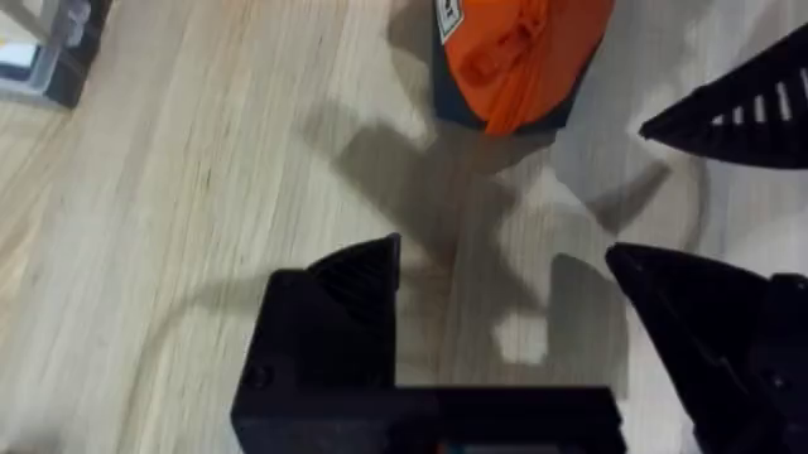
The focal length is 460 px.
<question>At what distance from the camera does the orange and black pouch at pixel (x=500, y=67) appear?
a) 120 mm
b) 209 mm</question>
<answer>b</answer>
